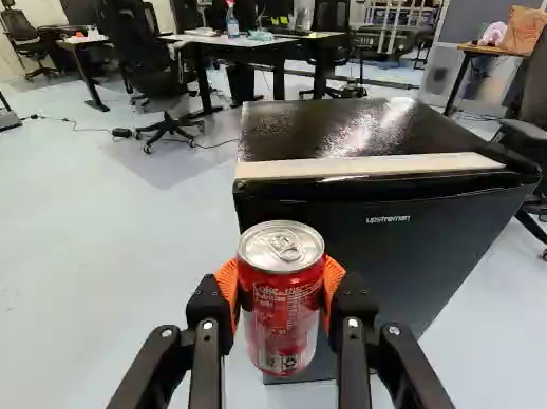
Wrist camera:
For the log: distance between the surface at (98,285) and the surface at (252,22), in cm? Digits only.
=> 208.5
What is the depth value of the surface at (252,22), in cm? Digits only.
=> 203.7
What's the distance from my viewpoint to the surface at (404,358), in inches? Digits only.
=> 4.0
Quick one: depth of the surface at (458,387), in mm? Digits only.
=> 785
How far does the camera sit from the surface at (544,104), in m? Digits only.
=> 1.111
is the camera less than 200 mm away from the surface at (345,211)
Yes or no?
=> No.
